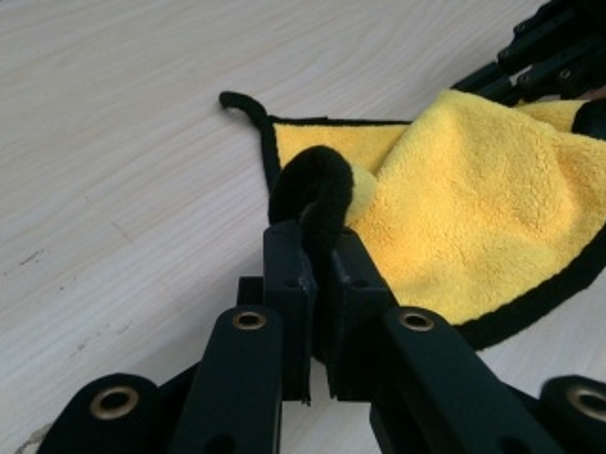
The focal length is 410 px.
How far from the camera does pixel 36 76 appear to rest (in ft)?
0.938

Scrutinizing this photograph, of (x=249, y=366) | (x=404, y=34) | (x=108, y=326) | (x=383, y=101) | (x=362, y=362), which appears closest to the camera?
(x=249, y=366)

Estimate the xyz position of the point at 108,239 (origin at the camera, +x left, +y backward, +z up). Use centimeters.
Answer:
(10.6, -21.7, -0.7)

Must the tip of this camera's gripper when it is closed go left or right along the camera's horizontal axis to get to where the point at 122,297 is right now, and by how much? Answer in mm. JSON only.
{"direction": "left", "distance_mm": 91}

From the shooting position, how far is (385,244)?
0.222 m

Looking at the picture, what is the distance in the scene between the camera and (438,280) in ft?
0.715

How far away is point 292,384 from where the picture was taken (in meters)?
0.082

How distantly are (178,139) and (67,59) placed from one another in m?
0.126

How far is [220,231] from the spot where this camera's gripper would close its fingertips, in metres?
0.127

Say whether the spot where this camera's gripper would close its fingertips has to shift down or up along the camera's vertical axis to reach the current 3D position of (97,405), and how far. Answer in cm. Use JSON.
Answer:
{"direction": "down", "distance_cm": 1.7}

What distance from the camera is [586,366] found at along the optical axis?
0.218 m

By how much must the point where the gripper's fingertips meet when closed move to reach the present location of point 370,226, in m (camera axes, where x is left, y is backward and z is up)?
(-0.035, -0.109, 0.008)

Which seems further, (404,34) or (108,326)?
(404,34)

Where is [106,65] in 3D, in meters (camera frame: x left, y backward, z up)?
(0.151, -0.305, 0.125)

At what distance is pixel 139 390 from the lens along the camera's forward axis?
5.7 centimetres

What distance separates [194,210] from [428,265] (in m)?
0.134

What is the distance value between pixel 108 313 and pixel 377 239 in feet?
0.464

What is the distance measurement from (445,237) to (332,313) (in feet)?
0.526

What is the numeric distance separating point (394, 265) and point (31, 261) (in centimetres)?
19.0

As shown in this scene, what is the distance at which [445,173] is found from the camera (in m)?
0.241

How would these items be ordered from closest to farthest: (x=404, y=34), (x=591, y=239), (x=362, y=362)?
(x=362, y=362) < (x=591, y=239) < (x=404, y=34)

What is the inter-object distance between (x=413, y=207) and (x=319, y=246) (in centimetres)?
14.6

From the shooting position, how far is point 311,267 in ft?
0.313

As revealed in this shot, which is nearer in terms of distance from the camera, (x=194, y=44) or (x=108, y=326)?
(x=108, y=326)

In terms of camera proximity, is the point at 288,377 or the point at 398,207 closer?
the point at 288,377

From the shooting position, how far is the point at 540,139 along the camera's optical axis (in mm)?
242

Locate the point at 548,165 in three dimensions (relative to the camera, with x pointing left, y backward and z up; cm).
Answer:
(-13.5, -23.7, 3.4)
